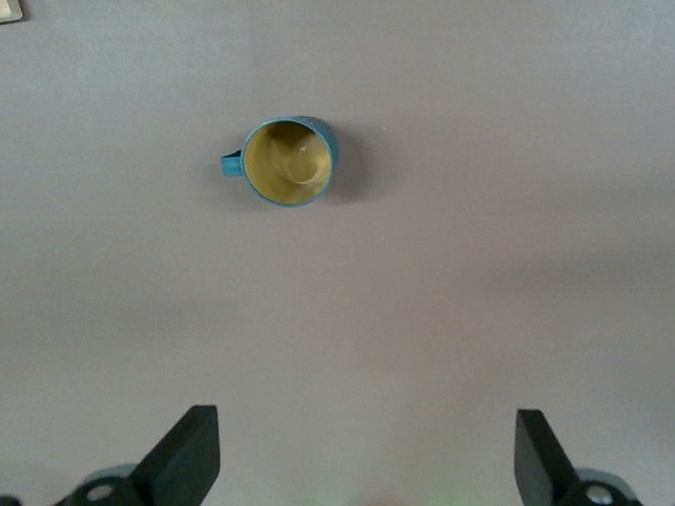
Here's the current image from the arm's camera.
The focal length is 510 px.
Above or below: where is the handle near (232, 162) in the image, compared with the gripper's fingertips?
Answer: above
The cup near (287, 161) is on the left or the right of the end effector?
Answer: left
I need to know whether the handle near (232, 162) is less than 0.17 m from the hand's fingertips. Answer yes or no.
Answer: no
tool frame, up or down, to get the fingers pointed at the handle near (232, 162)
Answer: up
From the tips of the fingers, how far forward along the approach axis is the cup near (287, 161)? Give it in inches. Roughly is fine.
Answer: roughly 16 in
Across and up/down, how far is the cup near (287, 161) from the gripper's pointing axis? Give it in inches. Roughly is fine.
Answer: left by 4 in; up by 4 in
